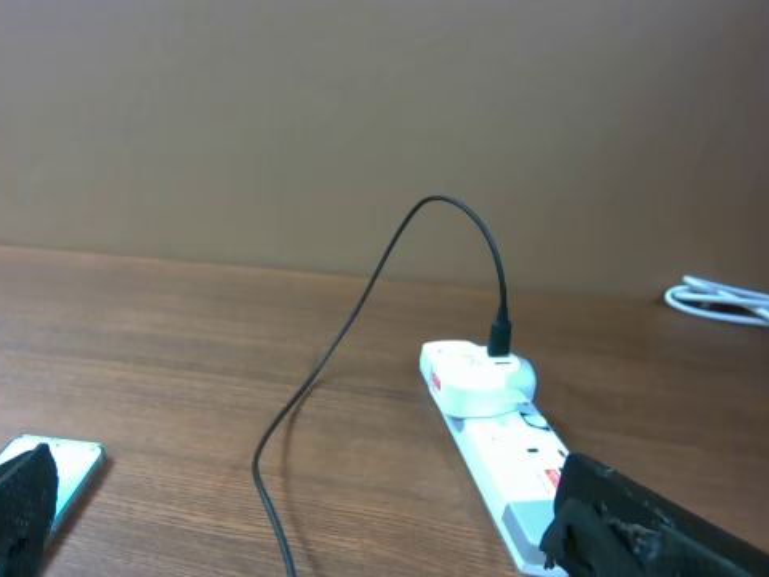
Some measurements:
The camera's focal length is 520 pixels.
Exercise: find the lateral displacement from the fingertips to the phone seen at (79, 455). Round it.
Roughly 15 centimetres to the left for the phone seen at (79, 455).
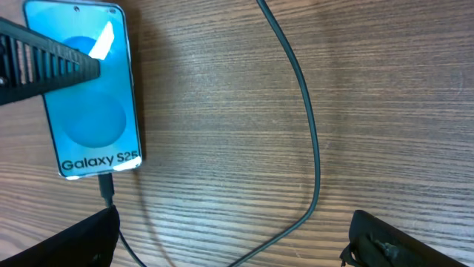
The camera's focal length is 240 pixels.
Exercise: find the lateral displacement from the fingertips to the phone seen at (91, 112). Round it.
Roughly 12 centimetres to the left for the phone seen at (91, 112).
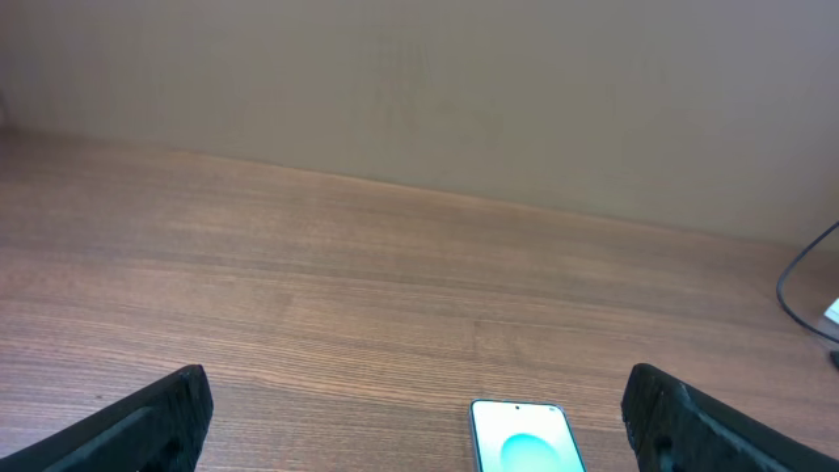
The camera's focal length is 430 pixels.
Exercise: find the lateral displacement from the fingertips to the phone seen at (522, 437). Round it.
Roughly 7 centimetres to the right for the phone seen at (522, 437).
